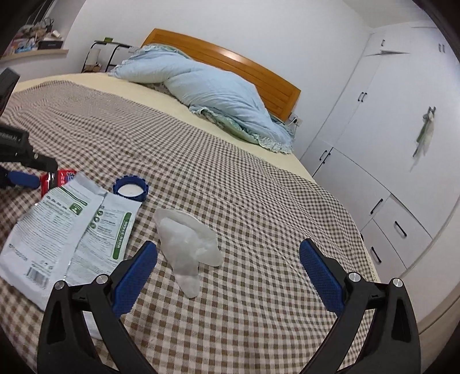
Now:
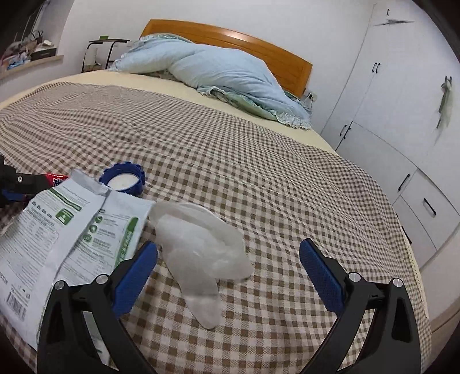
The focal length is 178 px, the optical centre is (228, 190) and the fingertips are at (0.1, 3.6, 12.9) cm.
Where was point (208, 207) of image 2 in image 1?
[193, 215]
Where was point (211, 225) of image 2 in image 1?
[196, 227]
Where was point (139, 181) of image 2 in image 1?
[144, 192]
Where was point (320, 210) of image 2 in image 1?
[283, 226]
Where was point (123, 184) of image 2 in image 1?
[130, 192]
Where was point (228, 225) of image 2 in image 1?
[207, 229]
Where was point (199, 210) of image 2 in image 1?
[187, 216]
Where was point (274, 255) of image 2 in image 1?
[239, 254]
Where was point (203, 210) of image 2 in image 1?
[190, 216]
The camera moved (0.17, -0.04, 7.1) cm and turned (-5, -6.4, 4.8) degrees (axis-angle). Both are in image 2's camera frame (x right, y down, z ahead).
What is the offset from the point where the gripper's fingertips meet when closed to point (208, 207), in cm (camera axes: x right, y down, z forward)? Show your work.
Match in image 1: (193, 215)
Lens distortion: small
Without the rotation = (193, 215) rotated by (5, 6.4, -4.8) degrees = (215, 201)
Disparity in x = 215 - 208 = 7 px, too small to triangulate
Depth ≈ 19.8 cm
Right of the camera = (x - centre x) × depth / focal length = (208 - 228) × 19.8 / 178 = -2.2 cm
Down from the camera = (y - centre y) × depth / focal length = (207 - 190) × 19.8 / 178 = 1.9 cm
Offset = (right, down, depth) - fingertips = (-2.2, 1.9, 19.8) - (0.1, 3.6, 12.9) = (-2.3, -1.7, 6.9) cm
Between the fingers? no
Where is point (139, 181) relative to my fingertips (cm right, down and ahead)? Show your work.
Match in image 1: (144, 192)
Lens distortion: small
Without the rotation = (144, 192) rotated by (5, 6.4, -4.8) degrees = (167, 183)
Disparity in x = 167 - 139 = 28 px
Pixels from centre = 167 - 228 = -61 px
Depth = (focal length × move right - pixels from centre × move ahead) / disparity = (178 × 0.17 - (-61) × 7.1) / 28 = (30.26 - (-433.1)) / 28 = 463.36 / 28 = 16.5 cm
Right of the camera ≈ -9.1 cm
Down from the camera ≈ -0.9 cm
Offset = (right, down, depth) - fingertips = (-9.1, -0.9, 16.5) - (0.1, 3.6, 12.9) = (-9.2, -4.5, 3.6) cm
Between the fingers? no
